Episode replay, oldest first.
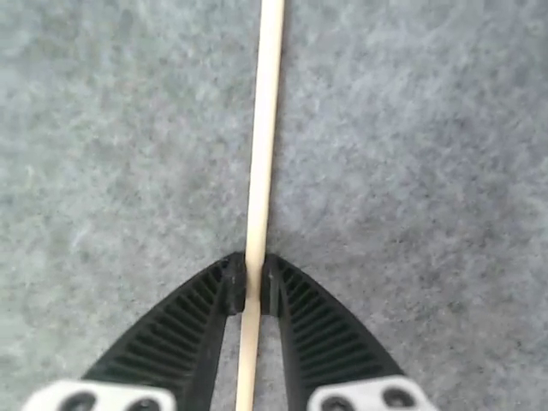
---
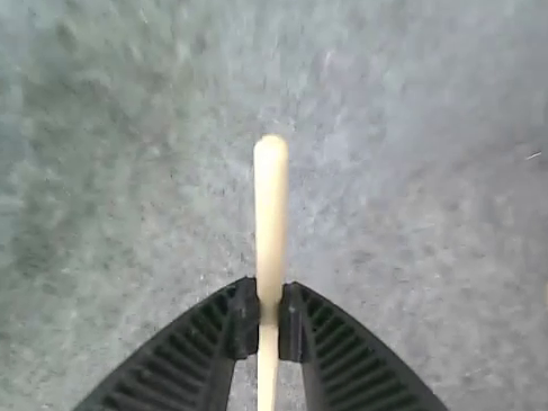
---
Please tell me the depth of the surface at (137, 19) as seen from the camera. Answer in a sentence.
It's 221 millimetres away.
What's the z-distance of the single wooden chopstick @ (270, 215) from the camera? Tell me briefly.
110 millimetres or so.
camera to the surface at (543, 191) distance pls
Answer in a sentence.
The depth is 236 millimetres.
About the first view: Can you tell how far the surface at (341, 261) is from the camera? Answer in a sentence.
I'd estimate 119 millimetres.
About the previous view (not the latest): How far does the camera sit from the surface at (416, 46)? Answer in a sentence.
It's 102 millimetres away.
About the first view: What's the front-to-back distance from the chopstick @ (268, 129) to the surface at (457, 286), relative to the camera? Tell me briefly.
Looks like 24 millimetres.
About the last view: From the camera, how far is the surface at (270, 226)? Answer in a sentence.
The depth is 111 millimetres.
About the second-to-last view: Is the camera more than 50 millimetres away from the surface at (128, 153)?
yes
